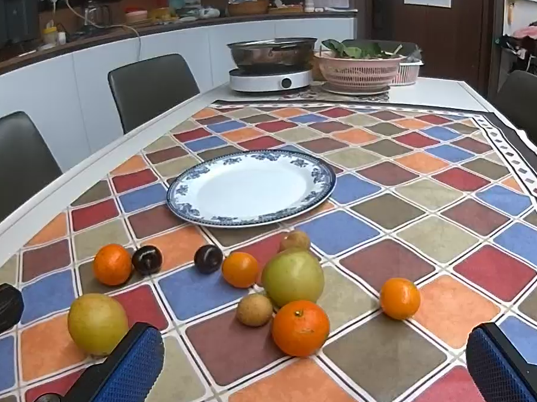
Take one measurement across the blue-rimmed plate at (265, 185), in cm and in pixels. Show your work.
Actual size ~ 21.4 cm
Edges: (167, 199), (335, 177)
Apparent size = sqrt((335 - 167)**2 + (199 - 177)**2) = 169 px
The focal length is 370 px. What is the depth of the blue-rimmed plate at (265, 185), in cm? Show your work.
Depth = focal length * actual size / apparent size = 370 * 21.4 / 169 = 46.9 cm
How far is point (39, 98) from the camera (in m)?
0.90
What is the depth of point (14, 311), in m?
0.12
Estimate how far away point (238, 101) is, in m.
0.94
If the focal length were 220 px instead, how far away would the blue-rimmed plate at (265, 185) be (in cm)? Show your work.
Depth = focal length * actual size / apparent size = 220 * 21.4 / 169 = 27.9 cm
